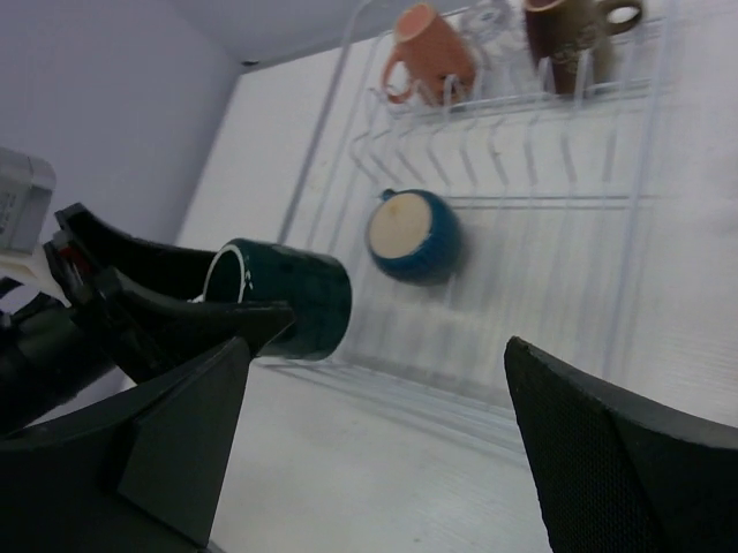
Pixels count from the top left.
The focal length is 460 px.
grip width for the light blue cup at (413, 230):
8.7 cm
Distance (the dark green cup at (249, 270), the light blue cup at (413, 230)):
14.7 cm
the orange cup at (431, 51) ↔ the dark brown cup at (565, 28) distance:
12.8 cm
